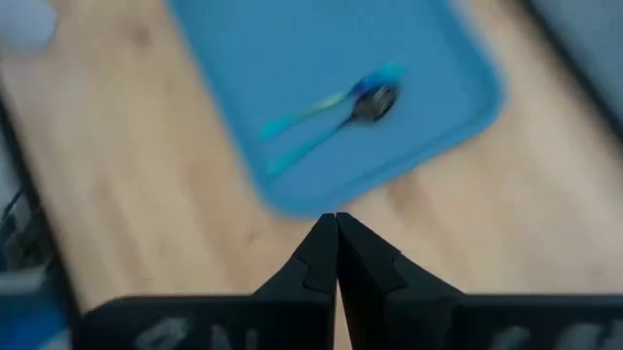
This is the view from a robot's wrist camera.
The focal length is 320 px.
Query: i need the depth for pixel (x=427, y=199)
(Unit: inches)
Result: roughly 16.0 in
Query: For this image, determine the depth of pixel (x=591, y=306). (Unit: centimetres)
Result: roughly 3.5 cm
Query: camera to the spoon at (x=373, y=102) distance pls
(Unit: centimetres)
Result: roughly 41.6 cm
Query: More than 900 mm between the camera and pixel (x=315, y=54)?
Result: no
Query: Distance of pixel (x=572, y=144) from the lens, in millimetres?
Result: roughly 405 mm
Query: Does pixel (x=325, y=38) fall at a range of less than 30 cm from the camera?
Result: no
